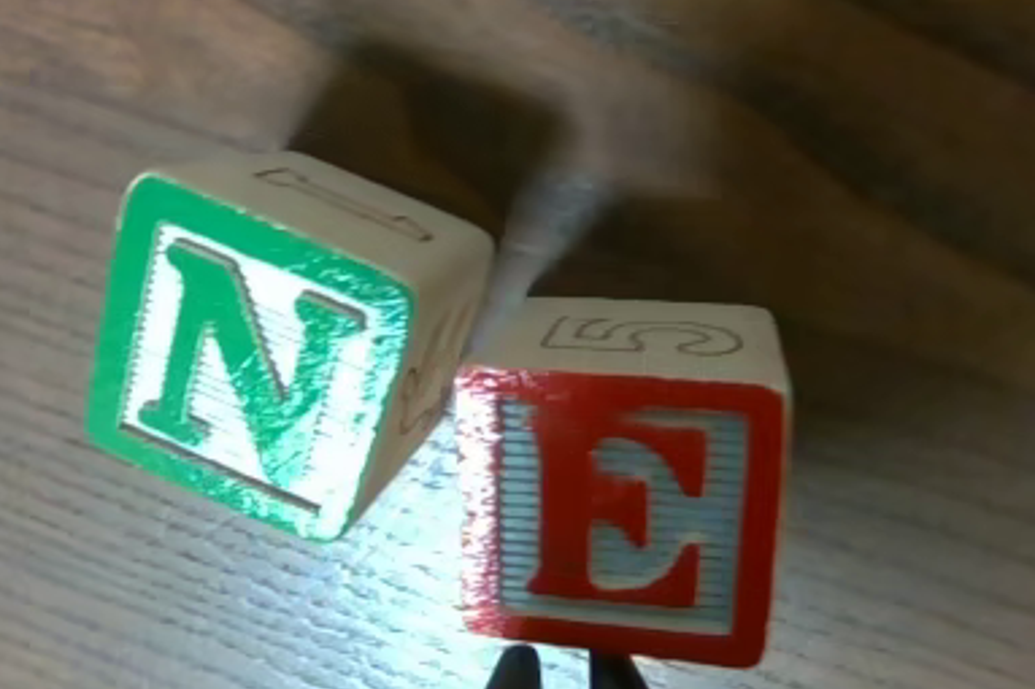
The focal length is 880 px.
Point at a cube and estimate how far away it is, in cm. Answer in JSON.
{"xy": [293, 301], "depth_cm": 8.1}
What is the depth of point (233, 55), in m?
0.105
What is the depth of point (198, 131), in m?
0.108
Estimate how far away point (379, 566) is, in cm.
12.3
